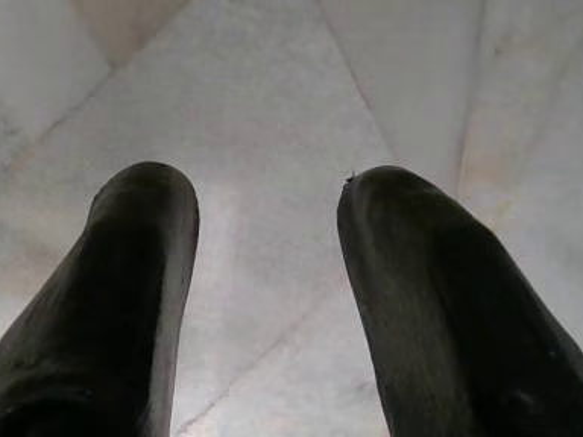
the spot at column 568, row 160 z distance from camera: 730 mm.
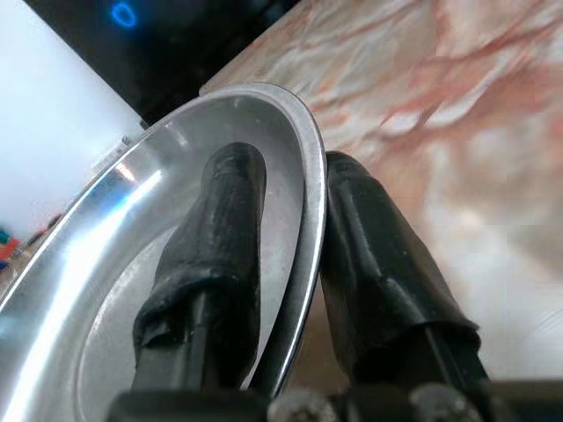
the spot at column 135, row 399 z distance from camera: 53 mm.
